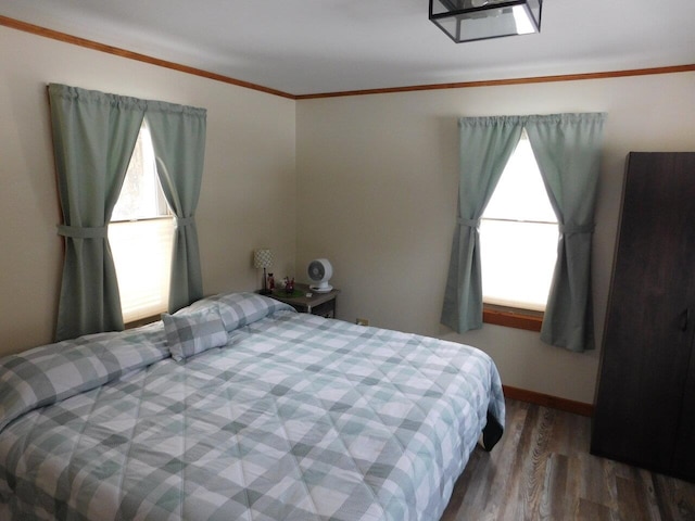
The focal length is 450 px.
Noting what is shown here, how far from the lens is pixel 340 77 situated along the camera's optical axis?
129 inches

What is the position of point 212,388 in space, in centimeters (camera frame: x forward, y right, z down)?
(220, -66, 62)

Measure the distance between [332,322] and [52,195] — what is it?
5.99ft

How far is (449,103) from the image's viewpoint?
3428 millimetres

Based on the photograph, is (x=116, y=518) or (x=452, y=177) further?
(x=452, y=177)

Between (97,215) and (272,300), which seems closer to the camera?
(97,215)

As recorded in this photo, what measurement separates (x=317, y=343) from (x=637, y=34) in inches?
91.8

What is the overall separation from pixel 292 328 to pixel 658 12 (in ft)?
8.26

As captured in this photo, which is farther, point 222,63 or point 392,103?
point 392,103

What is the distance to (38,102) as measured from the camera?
2.32 meters

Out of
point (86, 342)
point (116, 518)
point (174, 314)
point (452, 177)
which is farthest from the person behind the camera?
point (452, 177)

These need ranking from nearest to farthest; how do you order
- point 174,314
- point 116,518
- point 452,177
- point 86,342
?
point 116,518 < point 86,342 < point 174,314 < point 452,177

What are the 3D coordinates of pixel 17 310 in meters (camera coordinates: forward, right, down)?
(2.35, -1.72, 0.26)

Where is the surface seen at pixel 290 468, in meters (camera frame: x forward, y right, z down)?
(1.62, -0.20, 0.75)

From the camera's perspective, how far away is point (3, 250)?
2.26 metres

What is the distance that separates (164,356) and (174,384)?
0.33 metres

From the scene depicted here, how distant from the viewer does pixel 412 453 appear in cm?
172

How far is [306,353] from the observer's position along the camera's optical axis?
8.61 feet

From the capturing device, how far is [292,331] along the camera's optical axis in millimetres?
2975

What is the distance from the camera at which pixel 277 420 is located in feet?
6.31

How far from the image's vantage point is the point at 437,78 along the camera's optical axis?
3279 mm

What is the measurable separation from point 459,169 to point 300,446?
2390 millimetres

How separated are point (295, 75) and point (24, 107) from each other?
66.1 inches
